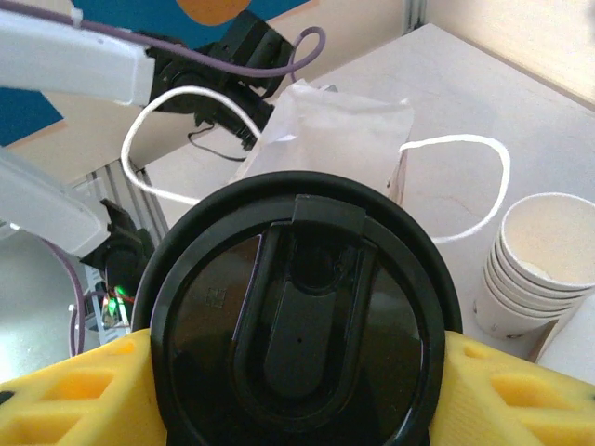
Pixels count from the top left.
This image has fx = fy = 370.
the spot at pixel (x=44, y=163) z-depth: 0.68 m
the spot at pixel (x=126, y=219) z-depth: 0.49 m
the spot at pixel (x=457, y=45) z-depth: 0.75 m
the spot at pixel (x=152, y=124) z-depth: 0.73 m
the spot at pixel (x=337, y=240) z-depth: 0.09 m
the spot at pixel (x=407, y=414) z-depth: 0.08 m
